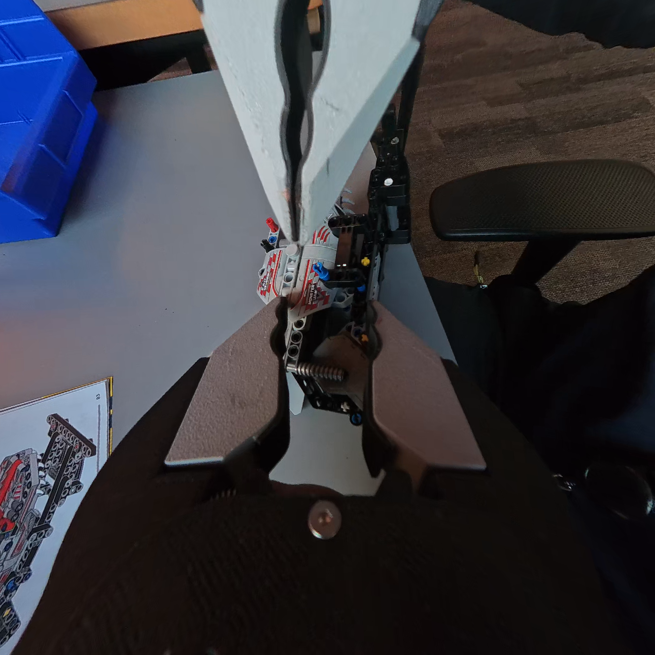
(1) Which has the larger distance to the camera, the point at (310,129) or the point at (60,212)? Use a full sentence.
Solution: Of the point at (310,129) and the point at (60,212), the one farther from the camera is the point at (60,212).
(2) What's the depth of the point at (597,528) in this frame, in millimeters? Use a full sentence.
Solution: From where the picture was taken, the point at (597,528) is about 157 millimeters away.
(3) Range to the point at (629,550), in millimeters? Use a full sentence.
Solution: From where the picture was taken, the point at (629,550) is about 145 millimeters away.
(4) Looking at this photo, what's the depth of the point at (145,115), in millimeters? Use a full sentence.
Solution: Seen from the camera, the point at (145,115) lies at a depth of 320 millimeters.
